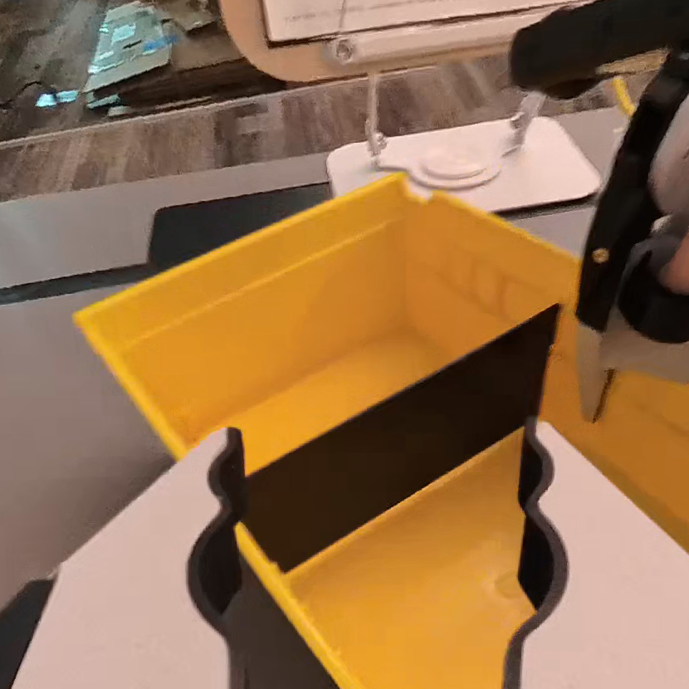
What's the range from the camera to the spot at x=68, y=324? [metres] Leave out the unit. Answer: 0.545
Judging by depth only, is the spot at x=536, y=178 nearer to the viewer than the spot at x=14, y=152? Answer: Yep.
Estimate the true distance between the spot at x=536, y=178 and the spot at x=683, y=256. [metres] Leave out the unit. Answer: 0.383
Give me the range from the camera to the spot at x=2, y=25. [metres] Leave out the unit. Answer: 4.330
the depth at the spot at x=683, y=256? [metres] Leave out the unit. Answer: 0.256
